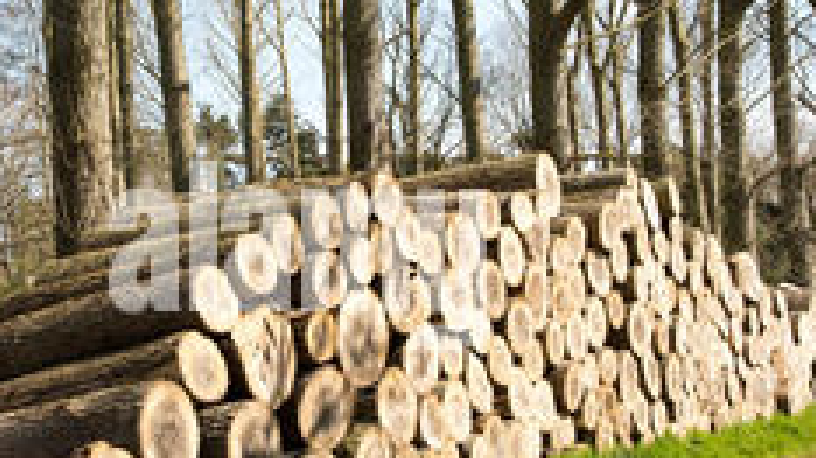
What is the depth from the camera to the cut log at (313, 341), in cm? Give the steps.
Opposite edges: (316, 310), (316, 365)
Actual size across the line of sight ≈ 33.9 cm
Size in pixels = 365 − 310 = 55 px
Focal length ≈ 1060 px
Distance from the camera = focal length × actual size ÷ size in pixels = 1060 × 33.9 ÷ 55 = 653.3 cm
